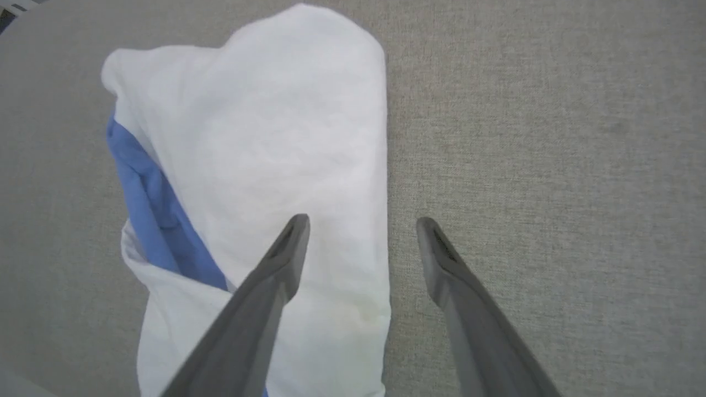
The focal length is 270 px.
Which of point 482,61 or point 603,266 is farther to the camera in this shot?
point 482,61

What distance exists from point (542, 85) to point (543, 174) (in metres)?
0.049

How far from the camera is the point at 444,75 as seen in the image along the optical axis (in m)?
0.153

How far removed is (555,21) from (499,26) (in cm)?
3.0

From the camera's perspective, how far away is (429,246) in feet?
0.299

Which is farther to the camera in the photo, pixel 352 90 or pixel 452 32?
pixel 452 32

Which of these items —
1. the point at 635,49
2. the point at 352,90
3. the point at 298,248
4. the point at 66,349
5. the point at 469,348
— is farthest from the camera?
the point at 66,349

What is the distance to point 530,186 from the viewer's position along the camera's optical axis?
0.431 ft

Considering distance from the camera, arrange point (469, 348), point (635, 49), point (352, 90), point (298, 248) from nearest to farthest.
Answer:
point (469, 348) < point (298, 248) < point (352, 90) < point (635, 49)

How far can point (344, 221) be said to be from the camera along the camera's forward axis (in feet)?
0.384

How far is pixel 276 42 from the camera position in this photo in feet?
0.327

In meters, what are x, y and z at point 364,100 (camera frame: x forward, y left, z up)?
(0.112, -0.005, 0.040)

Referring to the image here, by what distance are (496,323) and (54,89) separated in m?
0.408

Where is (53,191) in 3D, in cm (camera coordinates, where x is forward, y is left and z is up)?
(21.9, 25.4, 0.6)

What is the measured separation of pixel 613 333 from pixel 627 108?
4.22 inches

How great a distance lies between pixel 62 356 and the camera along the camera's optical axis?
190 millimetres

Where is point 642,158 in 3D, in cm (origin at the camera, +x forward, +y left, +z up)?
(12.3, -13.7, 1.9)

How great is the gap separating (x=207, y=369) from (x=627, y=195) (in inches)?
6.83

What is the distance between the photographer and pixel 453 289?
0.247ft

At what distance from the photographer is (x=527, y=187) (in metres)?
0.132

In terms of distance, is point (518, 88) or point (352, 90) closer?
point (352, 90)

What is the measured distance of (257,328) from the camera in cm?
6.3

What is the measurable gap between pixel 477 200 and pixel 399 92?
0.075 meters
